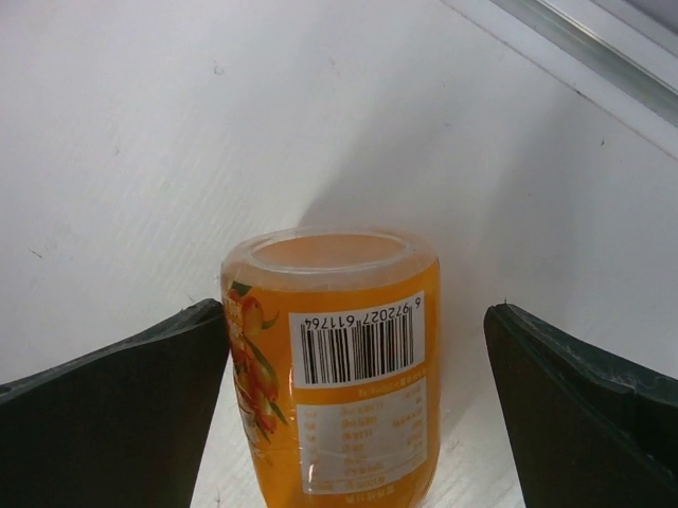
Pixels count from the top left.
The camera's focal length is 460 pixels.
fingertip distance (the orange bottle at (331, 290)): 44 millimeters
